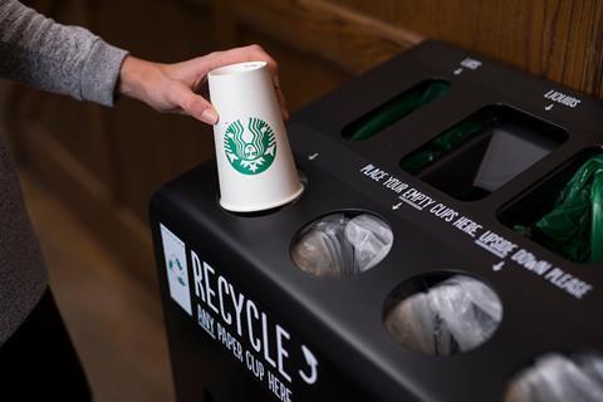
Could you tell me how far apart the white paper cup near (251,140) and the rectangular bin opening near (484,152) really are (meters)? Digits only.
=> 0.27
I need the length of the rectangular bin opening near (484,152). Measure in meters. Digits only.
=> 0.16
Quick question, how long is the white paper cup (meters)? Digits only.
=> 0.14
Estimate the camera's range to the white paper cup. Measure in meters. Digits only.
=> 1.14
